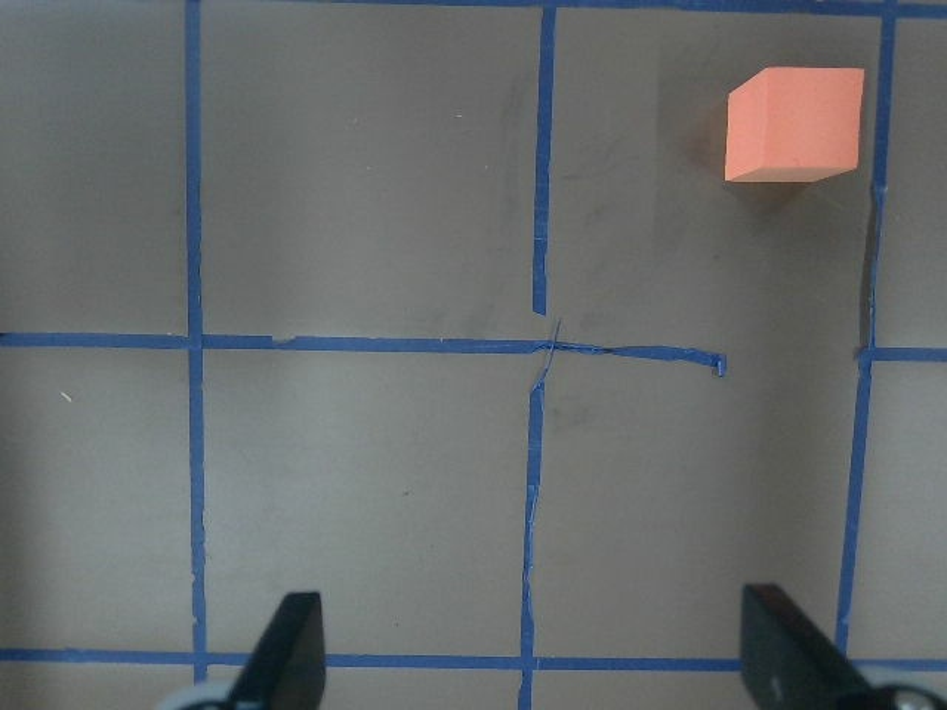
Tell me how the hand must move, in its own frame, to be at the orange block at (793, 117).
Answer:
Right by 180 mm, up by 177 mm, forward by 281 mm.
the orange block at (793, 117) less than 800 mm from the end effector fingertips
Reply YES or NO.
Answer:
YES.
